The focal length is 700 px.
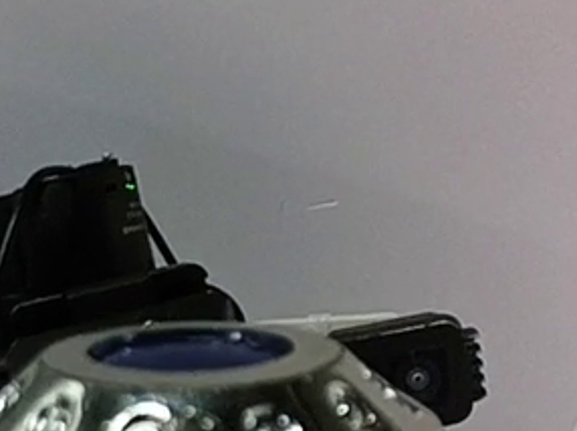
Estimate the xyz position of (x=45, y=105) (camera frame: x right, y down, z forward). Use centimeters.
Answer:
(-20.4, -9.6, 56.0)

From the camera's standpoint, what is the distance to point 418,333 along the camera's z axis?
214 millimetres

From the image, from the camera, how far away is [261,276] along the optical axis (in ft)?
2.049

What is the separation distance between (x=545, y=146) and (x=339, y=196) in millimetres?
220

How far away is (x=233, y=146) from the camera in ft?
1.964

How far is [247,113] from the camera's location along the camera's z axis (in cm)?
59.6

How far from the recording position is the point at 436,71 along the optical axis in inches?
24.60

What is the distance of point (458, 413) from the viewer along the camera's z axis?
0.215m

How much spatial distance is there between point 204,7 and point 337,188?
19.7 centimetres

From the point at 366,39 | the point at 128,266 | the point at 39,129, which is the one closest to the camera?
the point at 128,266

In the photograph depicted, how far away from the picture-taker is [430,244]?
654 millimetres

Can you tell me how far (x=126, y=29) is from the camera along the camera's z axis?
0.562 meters

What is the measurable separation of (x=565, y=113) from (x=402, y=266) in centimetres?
22.9

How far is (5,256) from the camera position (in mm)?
280

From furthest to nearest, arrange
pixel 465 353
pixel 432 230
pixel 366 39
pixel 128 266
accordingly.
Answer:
pixel 432 230 → pixel 366 39 → pixel 128 266 → pixel 465 353

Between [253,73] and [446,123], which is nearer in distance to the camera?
[253,73]

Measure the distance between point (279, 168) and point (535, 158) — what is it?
0.259 meters

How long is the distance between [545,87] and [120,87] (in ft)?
1.324

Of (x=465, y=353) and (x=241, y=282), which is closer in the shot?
(x=465, y=353)

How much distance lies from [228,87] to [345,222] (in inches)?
6.31

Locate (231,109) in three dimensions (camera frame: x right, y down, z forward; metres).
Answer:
(-0.048, -0.091, 0.593)

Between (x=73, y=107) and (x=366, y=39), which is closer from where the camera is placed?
(x=73, y=107)

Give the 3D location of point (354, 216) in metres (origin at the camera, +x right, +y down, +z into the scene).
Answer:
(0.060, 0.001, 0.632)
